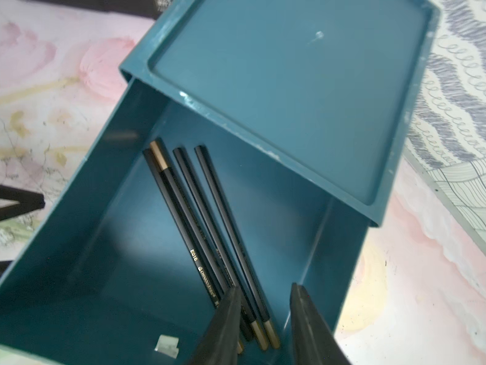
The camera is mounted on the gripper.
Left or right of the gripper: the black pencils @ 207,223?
Left.
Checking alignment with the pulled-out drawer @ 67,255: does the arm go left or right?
Left.
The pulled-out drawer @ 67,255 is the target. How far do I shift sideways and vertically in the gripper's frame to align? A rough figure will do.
14 centimetres left and 2 centimetres down.
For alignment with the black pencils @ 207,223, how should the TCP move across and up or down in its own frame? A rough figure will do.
5 centimetres left and 2 centimetres down.
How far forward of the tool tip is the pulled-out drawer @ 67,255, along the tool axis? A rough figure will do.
4 centimetres.
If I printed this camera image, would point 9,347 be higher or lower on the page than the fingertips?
Lower.
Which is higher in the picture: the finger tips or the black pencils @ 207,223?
The black pencils @ 207,223.
